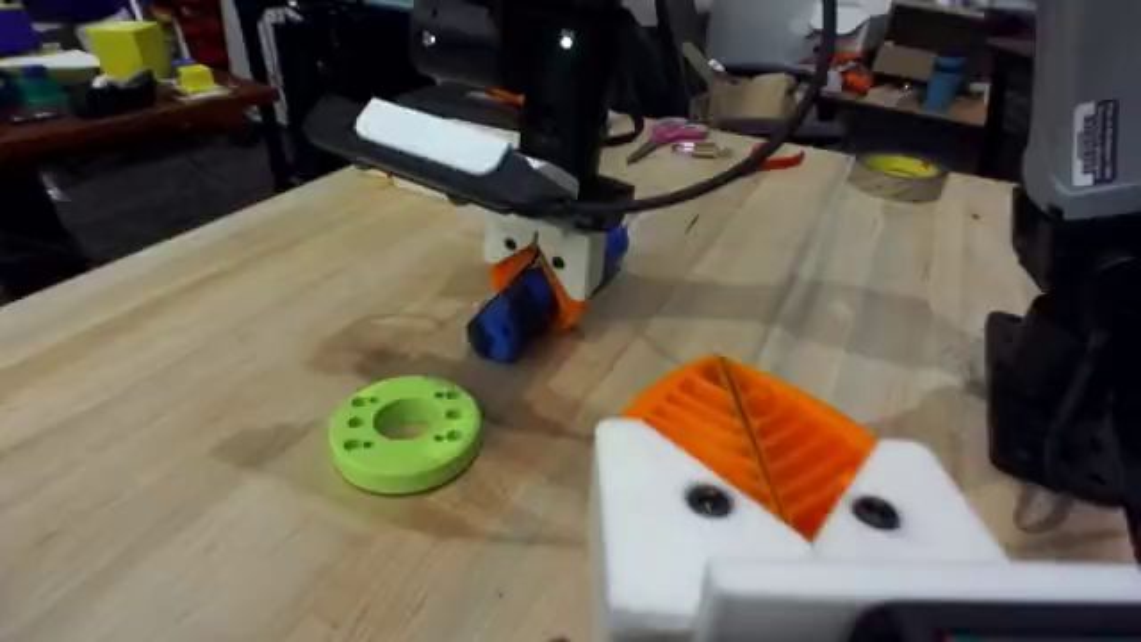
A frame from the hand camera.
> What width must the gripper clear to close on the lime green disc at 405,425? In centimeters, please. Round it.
~9 cm
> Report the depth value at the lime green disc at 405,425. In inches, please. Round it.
~16 in
